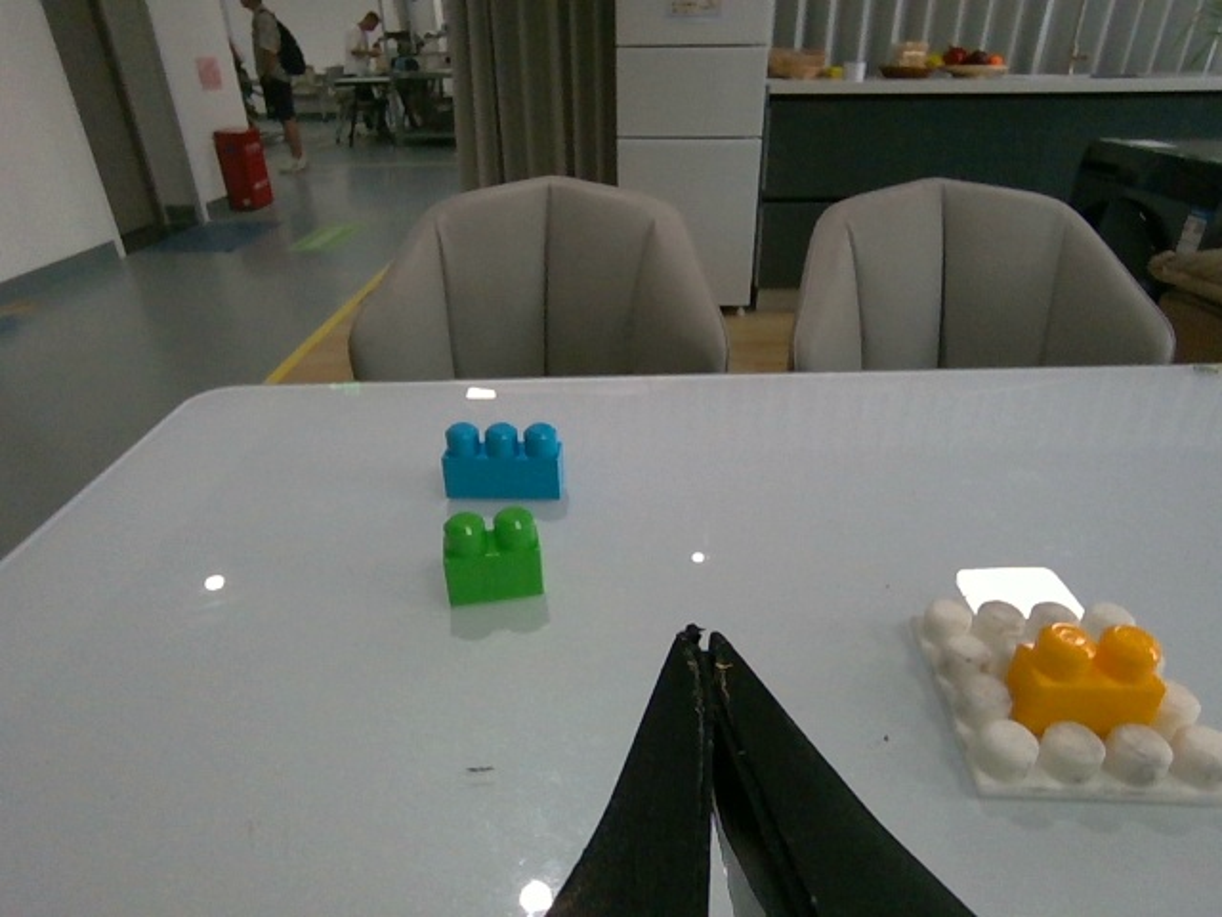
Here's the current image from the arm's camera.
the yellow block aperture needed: 0.05 metres
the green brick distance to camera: 0.50 metres
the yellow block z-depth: 0.38 metres
